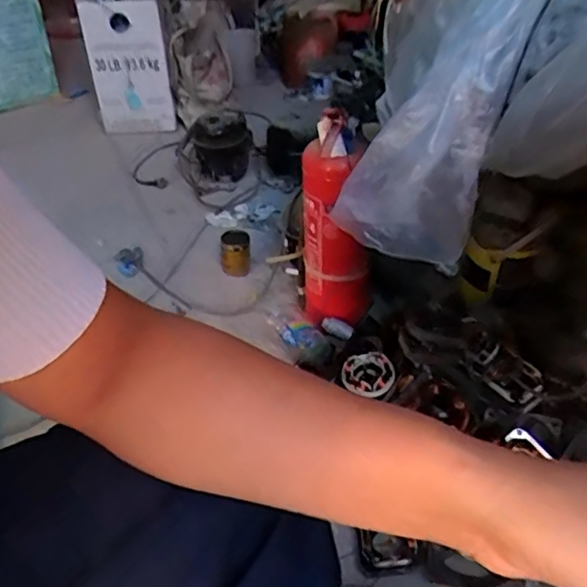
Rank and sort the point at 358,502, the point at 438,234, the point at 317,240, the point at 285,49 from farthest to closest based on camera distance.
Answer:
the point at 285,49, the point at 317,240, the point at 438,234, the point at 358,502

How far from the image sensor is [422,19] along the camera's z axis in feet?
2.17

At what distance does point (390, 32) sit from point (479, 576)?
2.344 feet

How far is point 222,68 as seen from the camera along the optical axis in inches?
70.19

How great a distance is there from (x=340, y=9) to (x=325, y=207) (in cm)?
142.2

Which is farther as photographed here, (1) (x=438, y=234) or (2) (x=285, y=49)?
(2) (x=285, y=49)

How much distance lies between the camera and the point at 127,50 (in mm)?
1777

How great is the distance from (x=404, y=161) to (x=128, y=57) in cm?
148.6

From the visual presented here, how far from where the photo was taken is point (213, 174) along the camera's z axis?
1.60 m

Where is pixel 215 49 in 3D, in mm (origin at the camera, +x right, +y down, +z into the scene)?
(-222, -701, 1693)

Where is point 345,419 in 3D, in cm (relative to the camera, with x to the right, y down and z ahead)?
(2.3, 5.6, 26.4)

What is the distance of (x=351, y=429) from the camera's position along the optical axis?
0.856 ft

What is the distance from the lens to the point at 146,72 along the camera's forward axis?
1.78 m

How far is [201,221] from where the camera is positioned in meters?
1.49

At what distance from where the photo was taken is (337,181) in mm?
925

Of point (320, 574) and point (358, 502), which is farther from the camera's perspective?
point (320, 574)

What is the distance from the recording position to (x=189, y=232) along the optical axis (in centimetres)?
152.5

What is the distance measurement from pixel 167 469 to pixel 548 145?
39.8 cm

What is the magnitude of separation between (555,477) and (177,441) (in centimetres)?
17.2

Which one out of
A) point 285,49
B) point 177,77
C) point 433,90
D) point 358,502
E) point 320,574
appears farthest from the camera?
point 285,49

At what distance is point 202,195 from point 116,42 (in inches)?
24.43

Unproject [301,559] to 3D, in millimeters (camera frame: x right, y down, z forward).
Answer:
(6, 193, 429)

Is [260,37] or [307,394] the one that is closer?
[307,394]
